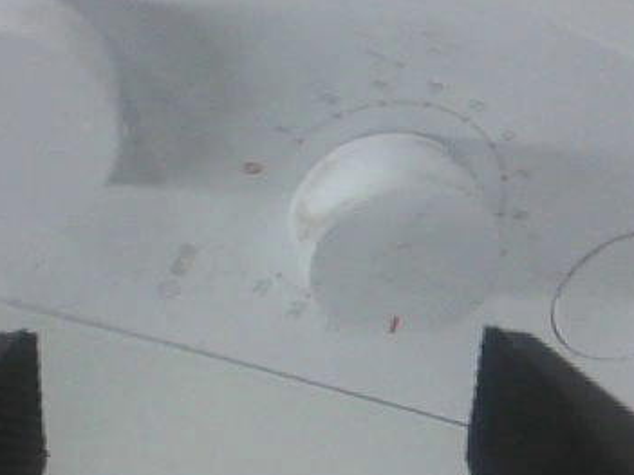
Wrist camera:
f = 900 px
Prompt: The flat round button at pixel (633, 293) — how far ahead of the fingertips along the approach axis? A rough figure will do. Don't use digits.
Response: six centimetres

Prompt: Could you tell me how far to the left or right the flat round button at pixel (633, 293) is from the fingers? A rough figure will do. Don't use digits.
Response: right eight centimetres

